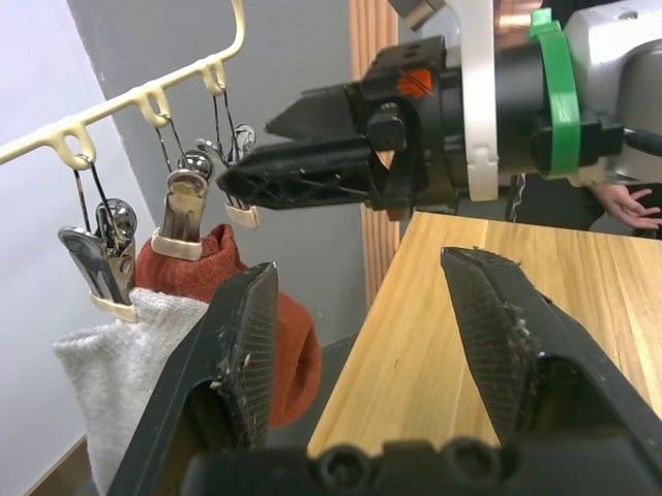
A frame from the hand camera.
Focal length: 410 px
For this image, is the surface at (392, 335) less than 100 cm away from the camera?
yes
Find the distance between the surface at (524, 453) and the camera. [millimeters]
53 mm
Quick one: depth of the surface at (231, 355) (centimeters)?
6.7 cm
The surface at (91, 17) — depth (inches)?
28.1 in
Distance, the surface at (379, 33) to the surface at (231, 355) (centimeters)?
56.6 cm
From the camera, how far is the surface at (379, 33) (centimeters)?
54.1 cm
